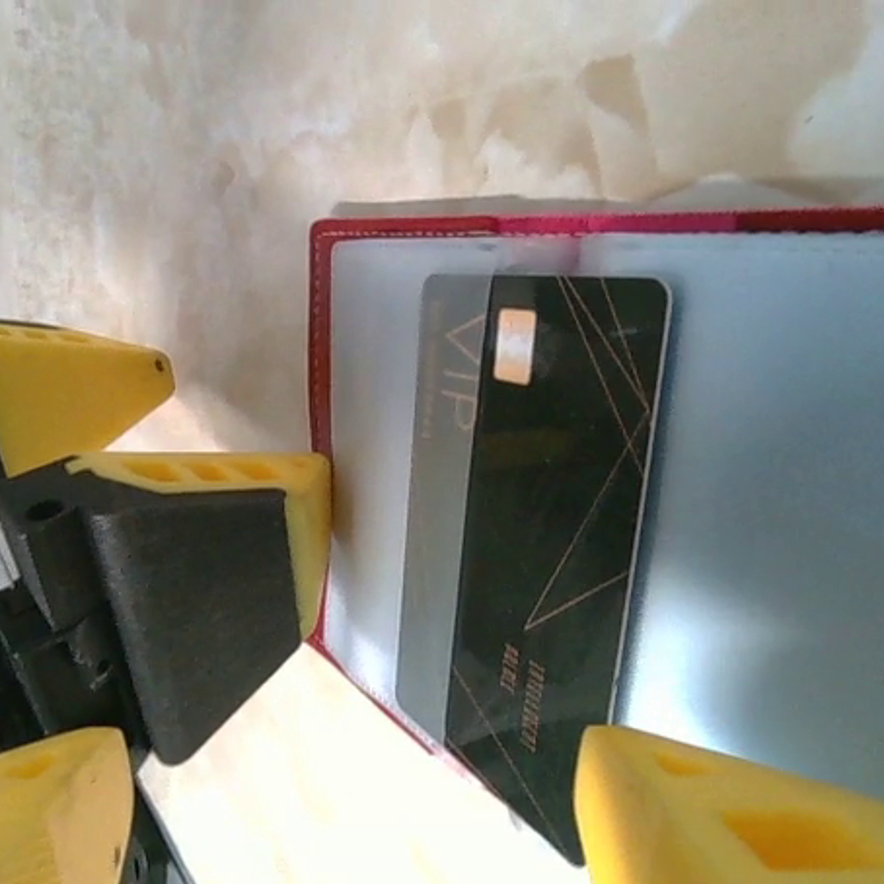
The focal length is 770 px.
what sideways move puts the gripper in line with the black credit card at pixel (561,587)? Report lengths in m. right: 0.032 m
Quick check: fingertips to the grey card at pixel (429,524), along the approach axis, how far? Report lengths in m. 0.059 m
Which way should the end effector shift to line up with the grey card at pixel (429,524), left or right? right
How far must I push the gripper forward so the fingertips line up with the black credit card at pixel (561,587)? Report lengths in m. 0.031 m
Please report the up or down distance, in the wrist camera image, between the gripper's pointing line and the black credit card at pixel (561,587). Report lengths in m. up: 0.005 m
